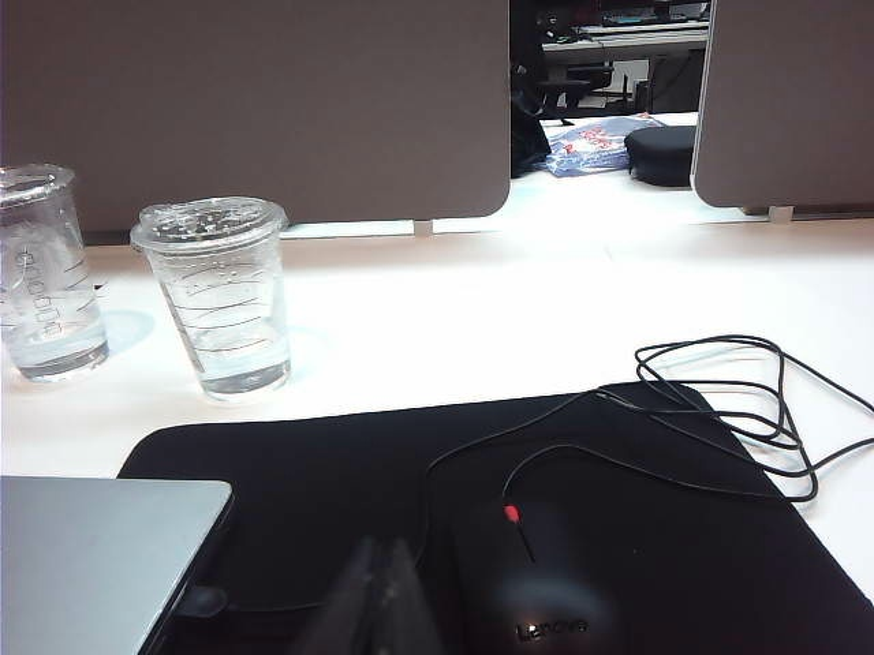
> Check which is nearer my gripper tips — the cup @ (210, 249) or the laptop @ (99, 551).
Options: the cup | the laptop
the laptop
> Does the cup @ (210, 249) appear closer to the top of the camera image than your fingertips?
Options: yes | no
yes
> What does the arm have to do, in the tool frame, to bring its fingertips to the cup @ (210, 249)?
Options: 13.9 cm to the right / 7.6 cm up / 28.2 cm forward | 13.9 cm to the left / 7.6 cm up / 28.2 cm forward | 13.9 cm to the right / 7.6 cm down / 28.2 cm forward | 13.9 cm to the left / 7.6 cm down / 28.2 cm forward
13.9 cm to the left / 7.6 cm down / 28.2 cm forward
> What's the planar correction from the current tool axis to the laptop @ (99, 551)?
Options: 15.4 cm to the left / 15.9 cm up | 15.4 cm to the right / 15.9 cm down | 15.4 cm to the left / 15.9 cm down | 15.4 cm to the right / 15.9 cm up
15.4 cm to the left / 15.9 cm down
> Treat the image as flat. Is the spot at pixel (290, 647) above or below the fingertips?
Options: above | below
below
